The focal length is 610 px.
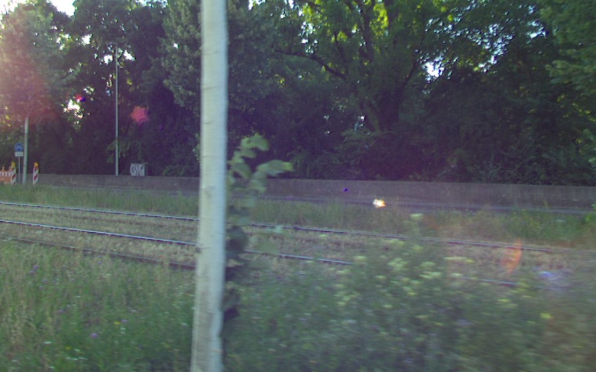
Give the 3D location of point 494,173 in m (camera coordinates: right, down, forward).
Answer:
(7.37, -0.52, 24.81)

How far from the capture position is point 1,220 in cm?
1264

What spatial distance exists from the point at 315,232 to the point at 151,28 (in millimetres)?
25086

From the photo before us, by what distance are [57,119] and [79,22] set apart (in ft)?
21.0

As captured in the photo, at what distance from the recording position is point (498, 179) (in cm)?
2493

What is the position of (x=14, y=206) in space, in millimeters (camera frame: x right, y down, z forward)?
(-8357, 635, 17314)

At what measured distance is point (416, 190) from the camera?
2585 cm

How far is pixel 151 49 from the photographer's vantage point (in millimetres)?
33671

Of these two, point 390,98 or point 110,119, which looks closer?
point 390,98

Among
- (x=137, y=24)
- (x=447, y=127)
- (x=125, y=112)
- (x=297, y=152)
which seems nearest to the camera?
(x=447, y=127)

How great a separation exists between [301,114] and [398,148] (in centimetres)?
487

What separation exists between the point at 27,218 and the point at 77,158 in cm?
2986

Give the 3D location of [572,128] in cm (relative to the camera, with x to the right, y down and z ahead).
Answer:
(1016, -216, 2469)

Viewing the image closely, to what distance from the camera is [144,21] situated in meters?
33.5

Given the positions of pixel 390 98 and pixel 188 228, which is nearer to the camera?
pixel 188 228

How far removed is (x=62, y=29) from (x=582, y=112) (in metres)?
33.7

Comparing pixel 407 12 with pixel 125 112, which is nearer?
pixel 407 12

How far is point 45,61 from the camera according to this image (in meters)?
23.1

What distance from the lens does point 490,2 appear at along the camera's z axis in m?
23.2

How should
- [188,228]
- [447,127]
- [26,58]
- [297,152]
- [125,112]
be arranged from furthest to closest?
[125,112] → [297,152] → [447,127] → [26,58] → [188,228]

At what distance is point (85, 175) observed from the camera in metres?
40.7

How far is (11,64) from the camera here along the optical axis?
22585mm

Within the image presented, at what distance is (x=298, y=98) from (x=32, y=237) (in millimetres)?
22531
